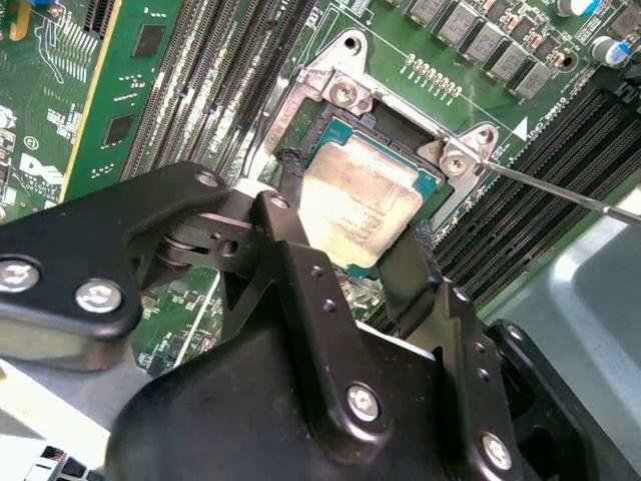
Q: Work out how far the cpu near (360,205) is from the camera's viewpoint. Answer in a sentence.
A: From the lens, the cpu near (360,205) is about 14.4 centimeters away.
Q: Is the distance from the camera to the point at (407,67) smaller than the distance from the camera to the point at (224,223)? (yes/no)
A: no
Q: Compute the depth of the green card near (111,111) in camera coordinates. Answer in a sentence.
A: The green card near (111,111) lies at roughly 11.4 centimeters from the camera.
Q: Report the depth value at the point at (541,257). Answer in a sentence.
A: The camera is separated from the point at (541,257) by 16.5 centimeters.
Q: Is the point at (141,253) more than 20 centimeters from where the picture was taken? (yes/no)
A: no
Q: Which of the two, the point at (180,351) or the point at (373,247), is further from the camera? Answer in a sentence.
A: From the camera's viewpoint, the farther of the point at (180,351) and the point at (373,247) is the point at (180,351).
